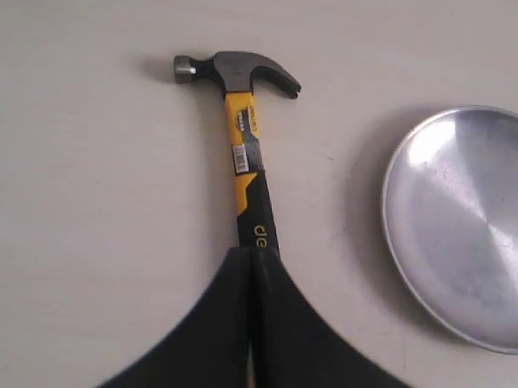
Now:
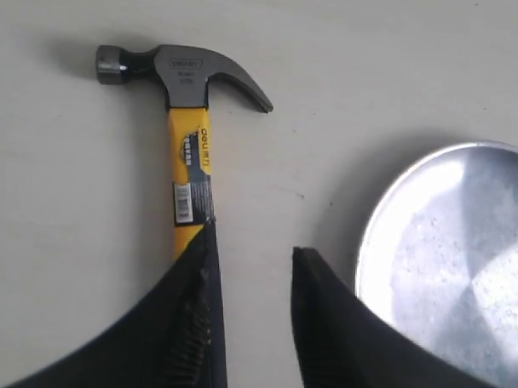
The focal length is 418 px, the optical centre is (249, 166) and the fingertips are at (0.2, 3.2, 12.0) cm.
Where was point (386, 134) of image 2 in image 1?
[390, 109]
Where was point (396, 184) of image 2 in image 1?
[402, 140]
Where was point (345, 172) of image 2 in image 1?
[363, 139]
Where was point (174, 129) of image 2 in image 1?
[230, 106]
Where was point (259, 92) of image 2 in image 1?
[289, 77]
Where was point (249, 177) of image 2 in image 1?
[288, 148]
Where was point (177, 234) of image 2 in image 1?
[238, 182]
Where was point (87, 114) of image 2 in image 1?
[167, 107]
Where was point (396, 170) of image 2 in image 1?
[402, 134]
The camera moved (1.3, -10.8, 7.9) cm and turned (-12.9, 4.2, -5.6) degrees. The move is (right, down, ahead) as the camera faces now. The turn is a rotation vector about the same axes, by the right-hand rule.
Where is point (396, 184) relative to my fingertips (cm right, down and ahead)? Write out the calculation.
Same point in image 1: (402, 140)
Lens distortion: small
With the camera's turn undone = (402, 140) rotated by (12.9, -4.2, 5.6) degrees = (379, 59)
Shift in y = 59 − 184 = -125 px
Pixels from centre = 59 − 166 = -107 px
Depth = (focal length × move down − pixels from centre × move ahead) ÷ shift = (418 × (-10.8) − (-107) × 7.9) ÷ (-125) = (-4514.4 − (-845.3)) ÷ (-125) = -3669.1 ÷ (-125) = 29.4 cm
Right of the camera = (x − centre x) × depth ÷ focal length = (396 − 249) × 29.4 ÷ 418 = 10.3 cm
Down from the camera = (y − centre y) × depth ÷ focal length = (184 − 166) × 29.4 ÷ 418 = 1.3 cm
From the fingertips = (right, down, depth) − fingertips = (10.3, 1.3, 29.4) − (0.2, 3.2, 12.0) = (10.1, -1.9, 17.4) cm
Between the fingers? no
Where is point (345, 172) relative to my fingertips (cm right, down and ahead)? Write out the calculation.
Same point in image 1: (363, 139)
Lens distortion: small
With the camera's turn undone = (363, 139) rotated by (12.9, -4.2, 5.6) degrees = (341, 53)
Shift in y = 53 − 172 = -119 px
Pixels from centre = 53 − 166 = -113 px
Depth = (focal length × move down − pixels from centre × move ahead) ÷ shift = (418 × (-10.8) − (-113) × 7.9) ÷ (-119) = (-4514.4 − (-892.7)) ÷ (-119) = -3621.7 ÷ (-119) = 30.4 cm
Right of the camera = (x − centre x) × depth ÷ focal length = (345 − 249) × 30.4 ÷ 418 = 7.0 cm
Down from the camera = (y − centre y) × depth ÷ focal length = (172 − 166) × 30.4 ÷ 418 = 0.4 cm
From the fingertips = (right, down, depth) − fingertips = (7.0, 0.4, 30.4) − (0.2, 3.2, 12.0) = (6.8, -2.8, 18.4) cm
Between the fingers? no
